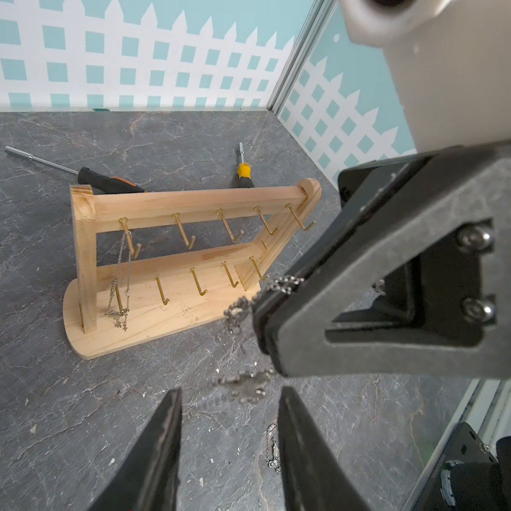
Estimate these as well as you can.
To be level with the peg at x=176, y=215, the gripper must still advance 14.6 cm.
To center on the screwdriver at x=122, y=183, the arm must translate left.
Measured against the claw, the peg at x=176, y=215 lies left.
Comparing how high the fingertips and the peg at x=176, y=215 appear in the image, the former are lower.
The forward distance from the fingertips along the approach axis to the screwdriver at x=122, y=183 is 33.9 cm.
